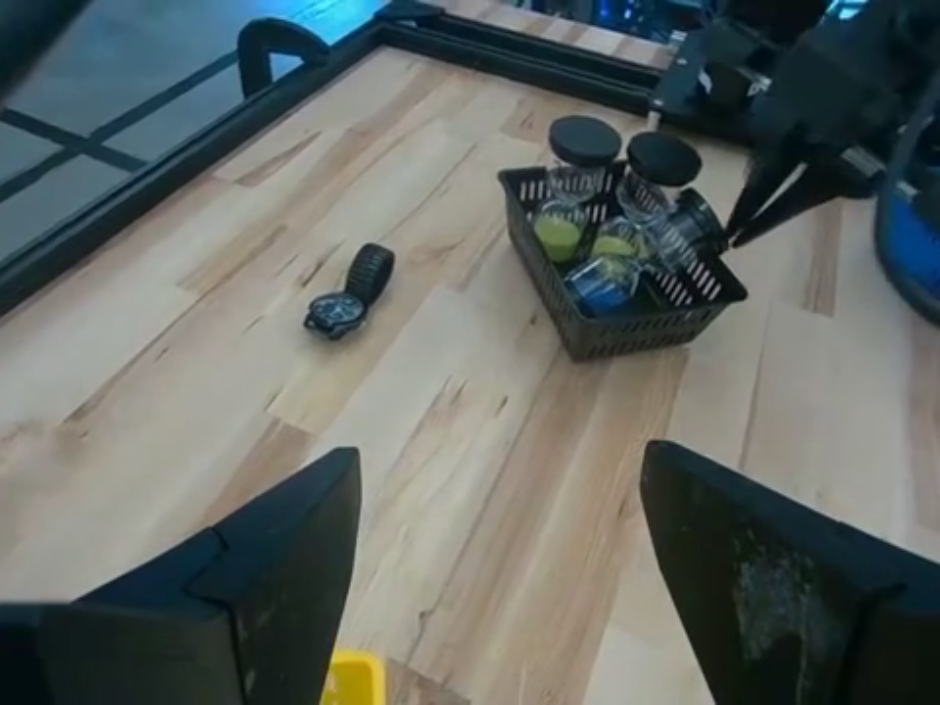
Query: Suppose a tracker confused the two and placed the watch at the green content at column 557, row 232's location. In the image, is its error toward the right or left?
Result: Right.
Query: Is it true or false that the watch lies on the side of the green content opposite the right?
Result: True.
Query: If this image were a map with north pointing up, which of the black lid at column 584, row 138 or the watch would lie further north?
Result: The black lid.
